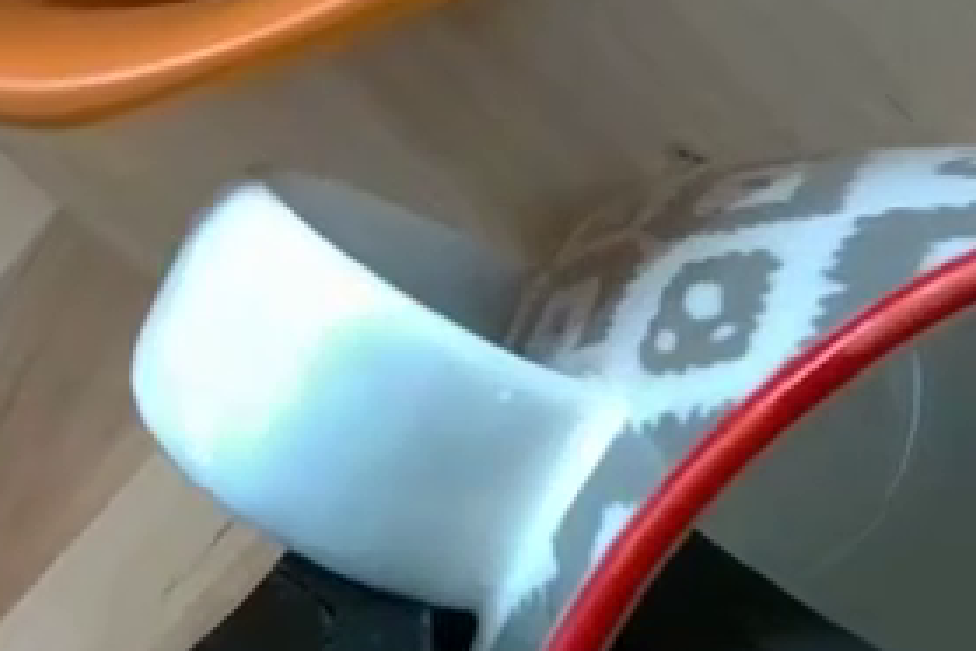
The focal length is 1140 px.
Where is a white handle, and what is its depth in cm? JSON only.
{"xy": [348, 411], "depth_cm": 7.1}
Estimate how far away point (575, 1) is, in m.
0.149
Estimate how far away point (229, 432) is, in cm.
7.3
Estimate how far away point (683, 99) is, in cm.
15.1
